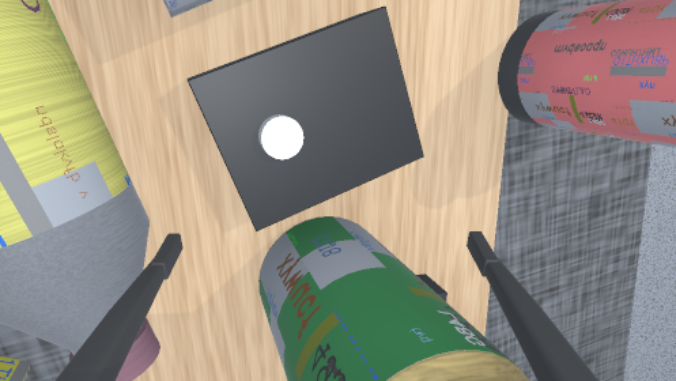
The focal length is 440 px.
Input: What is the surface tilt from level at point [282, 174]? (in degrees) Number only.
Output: 0
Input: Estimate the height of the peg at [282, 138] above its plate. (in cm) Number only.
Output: 0.7
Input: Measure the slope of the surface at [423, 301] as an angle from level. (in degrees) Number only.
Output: 90
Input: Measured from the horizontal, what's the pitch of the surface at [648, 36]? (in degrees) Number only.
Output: 90
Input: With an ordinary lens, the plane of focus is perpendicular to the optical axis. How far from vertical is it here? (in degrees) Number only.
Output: 66
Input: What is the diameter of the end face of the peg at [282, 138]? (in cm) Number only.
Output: 1.6
